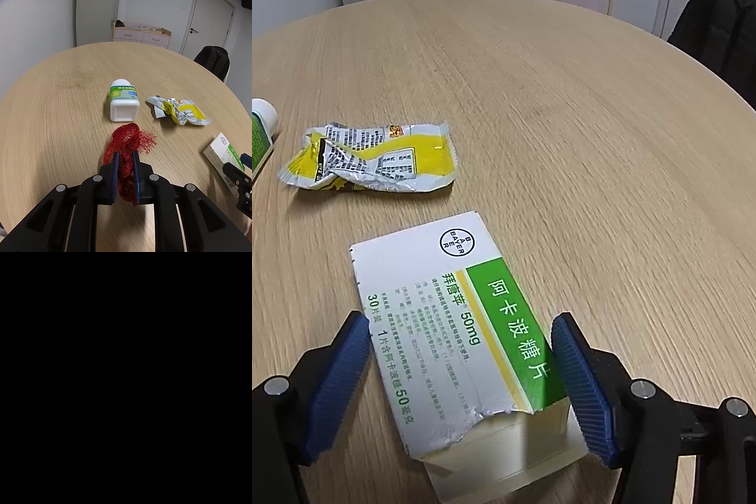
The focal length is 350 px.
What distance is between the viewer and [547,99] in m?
0.26

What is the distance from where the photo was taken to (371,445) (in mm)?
112

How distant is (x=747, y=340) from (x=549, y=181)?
146mm

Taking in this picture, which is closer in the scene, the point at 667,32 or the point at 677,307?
the point at 677,307

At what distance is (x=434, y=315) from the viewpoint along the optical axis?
11.9 centimetres

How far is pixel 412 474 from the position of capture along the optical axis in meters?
0.11

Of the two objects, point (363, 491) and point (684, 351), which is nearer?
point (363, 491)

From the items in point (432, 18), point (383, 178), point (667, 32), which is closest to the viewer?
point (383, 178)

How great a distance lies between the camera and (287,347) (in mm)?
130

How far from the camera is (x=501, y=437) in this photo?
98 mm

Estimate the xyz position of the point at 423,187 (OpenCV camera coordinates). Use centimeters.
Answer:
(-4.2, -3.4, 17.6)

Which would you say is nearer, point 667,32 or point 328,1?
point 328,1

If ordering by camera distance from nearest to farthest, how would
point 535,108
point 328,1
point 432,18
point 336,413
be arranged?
1. point 336,413
2. point 535,108
3. point 432,18
4. point 328,1

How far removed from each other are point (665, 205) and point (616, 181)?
0.114 ft

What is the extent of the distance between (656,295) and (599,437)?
10.5 centimetres

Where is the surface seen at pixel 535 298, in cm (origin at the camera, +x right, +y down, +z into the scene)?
(1.5, 2.1, 15.5)

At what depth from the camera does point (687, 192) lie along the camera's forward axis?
20.5 cm

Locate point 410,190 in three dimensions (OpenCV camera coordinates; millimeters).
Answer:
(-49, -32, 174)

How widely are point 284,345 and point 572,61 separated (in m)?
0.34

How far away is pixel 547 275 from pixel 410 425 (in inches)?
3.68

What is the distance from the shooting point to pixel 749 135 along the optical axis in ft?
0.86

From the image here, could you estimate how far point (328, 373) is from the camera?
0.08 metres

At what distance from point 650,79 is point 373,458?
0.38 metres
